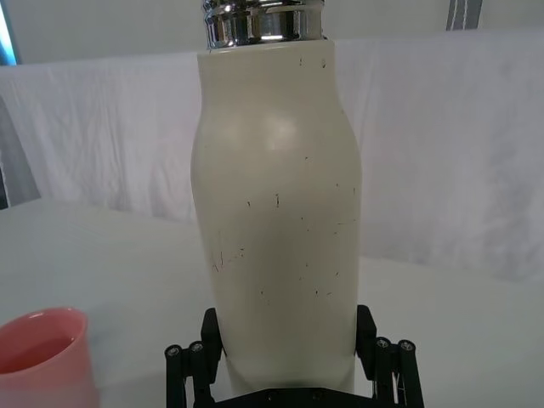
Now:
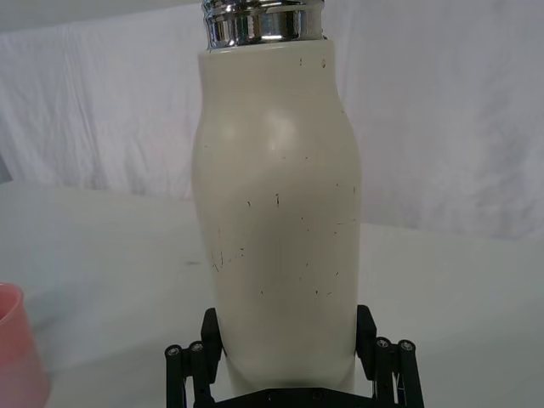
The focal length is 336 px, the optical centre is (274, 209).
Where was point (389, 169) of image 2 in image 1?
[401, 208]
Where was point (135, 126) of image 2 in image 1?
[162, 153]
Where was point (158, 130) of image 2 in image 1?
[184, 159]
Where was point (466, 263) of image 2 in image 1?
[471, 303]
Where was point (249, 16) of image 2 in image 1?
moved
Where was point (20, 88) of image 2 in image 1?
[57, 113]
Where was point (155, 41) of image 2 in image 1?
[188, 79]
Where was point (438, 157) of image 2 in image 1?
[446, 200]
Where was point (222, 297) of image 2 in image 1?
on the gripper
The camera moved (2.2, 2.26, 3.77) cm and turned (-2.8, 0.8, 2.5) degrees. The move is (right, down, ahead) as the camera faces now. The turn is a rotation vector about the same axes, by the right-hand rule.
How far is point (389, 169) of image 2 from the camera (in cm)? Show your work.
Match in image 1: (401, 208)
Lens distortion: small
Without the rotation = (401, 208) rotated by (2.8, -0.8, -2.5) degrees = (395, 186)
Shift in y = 186 - 169 = 17 px
Pixels from centre = 186 - 209 = -23 px
Depth = (focal length · move down - pixels from centre · move ahead) / shift = (336 · 2.26 - (-23) · 3.77) / 17 = (759.36 - (-86.71)) / 17 = 846.07 / 17 = 49.8 cm
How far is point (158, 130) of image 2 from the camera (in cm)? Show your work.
Match in image 1: (184, 159)
Lens distortion: small
Without the rotation = (184, 159) rotated by (2.8, -0.8, -2.5) degrees = (176, 146)
Shift in x = 176 - 158 = 18 px
Pixels from centre = 176 - 274 = -98 px
Depth = (focal length · move right - pixels from centre · move ahead) / shift = (336 · 2.2 - (-98) · 3.77) / 18 = (739.2 - (-369.46)) / 18 = 1108.66 / 18 = 61.6 cm
